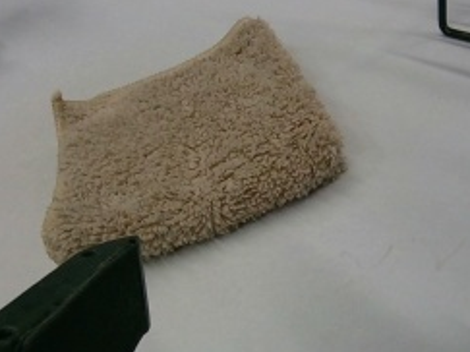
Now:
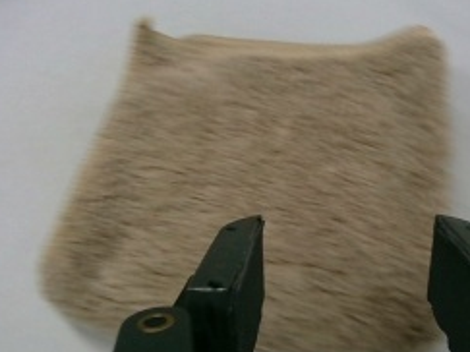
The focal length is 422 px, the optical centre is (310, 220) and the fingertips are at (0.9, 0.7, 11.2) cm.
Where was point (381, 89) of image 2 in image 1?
[238, 60]
